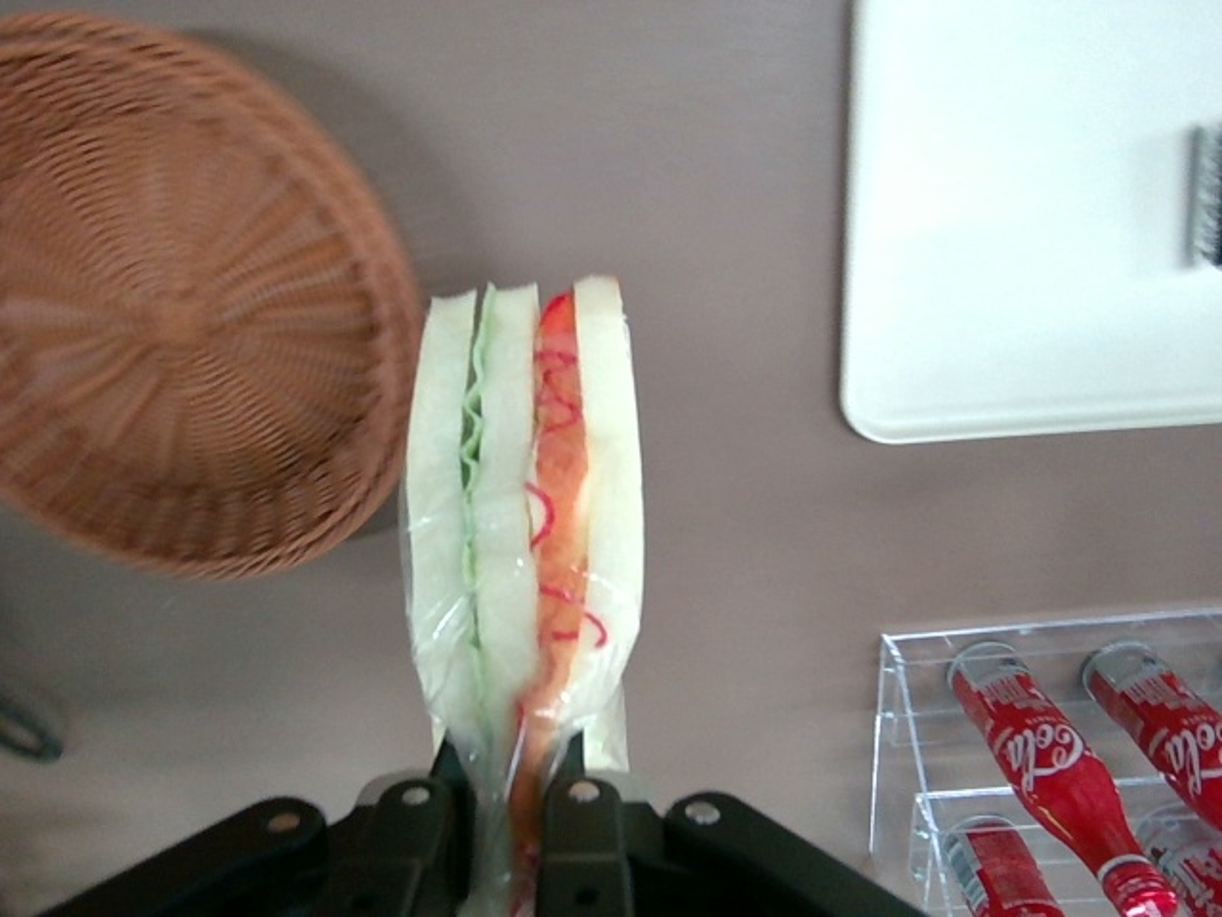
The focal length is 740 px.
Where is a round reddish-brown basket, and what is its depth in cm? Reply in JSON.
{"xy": [214, 314], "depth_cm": 41.9}
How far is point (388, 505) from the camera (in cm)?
48.5
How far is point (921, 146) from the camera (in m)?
0.391
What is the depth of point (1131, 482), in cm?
47.3
